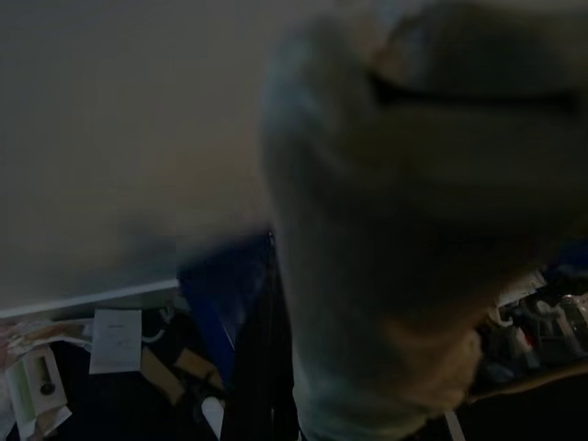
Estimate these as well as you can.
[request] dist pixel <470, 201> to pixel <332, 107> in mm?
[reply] 44 millimeters.
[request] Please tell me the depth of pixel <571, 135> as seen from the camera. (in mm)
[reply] 88 millimeters.
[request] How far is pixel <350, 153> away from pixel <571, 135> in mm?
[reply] 53 millimeters.
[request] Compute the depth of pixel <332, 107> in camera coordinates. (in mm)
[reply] 101 millimeters.
